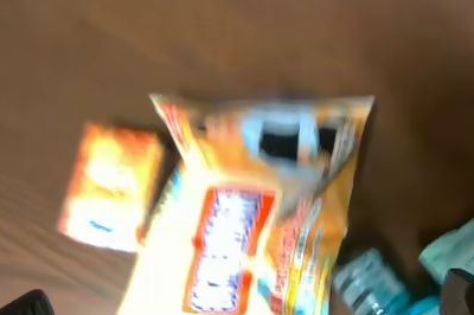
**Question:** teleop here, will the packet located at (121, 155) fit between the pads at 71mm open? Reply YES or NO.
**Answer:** YES

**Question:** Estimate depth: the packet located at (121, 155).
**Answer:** Estimated at 0.239m.

